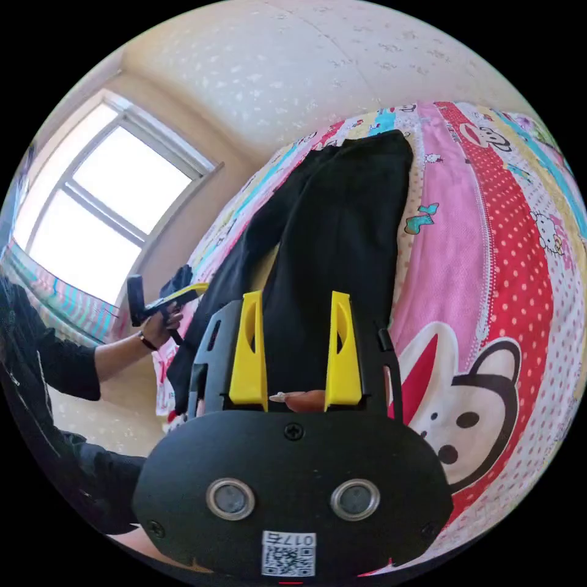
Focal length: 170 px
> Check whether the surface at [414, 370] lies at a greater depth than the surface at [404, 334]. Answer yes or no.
no
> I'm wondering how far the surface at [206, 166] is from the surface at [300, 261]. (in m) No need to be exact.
I'd say 1.8 meters.
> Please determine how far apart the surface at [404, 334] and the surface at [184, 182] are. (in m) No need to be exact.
Just about 2.1 meters.
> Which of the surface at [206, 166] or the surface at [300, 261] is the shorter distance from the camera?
the surface at [300, 261]
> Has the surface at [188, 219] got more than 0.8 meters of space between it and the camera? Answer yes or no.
yes
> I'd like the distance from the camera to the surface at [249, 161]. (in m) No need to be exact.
I'd estimate 1.4 meters.
